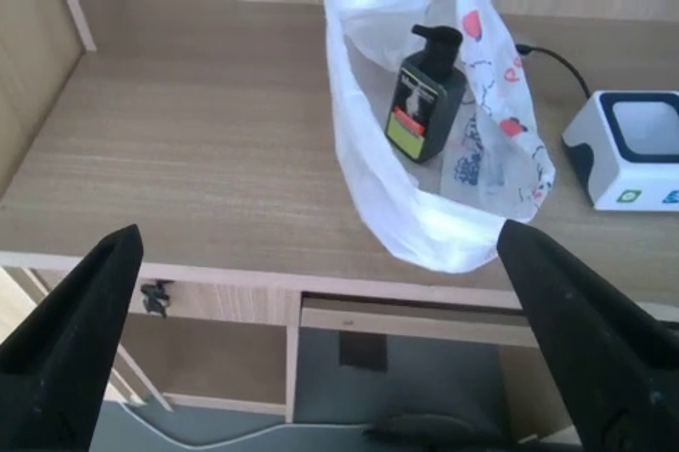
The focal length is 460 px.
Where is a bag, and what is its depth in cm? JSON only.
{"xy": [441, 209], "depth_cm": 34.4}
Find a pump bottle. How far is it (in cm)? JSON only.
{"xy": [426, 96], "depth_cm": 43.3}
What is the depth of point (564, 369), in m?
0.101
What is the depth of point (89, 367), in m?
0.097
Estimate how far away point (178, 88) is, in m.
0.566
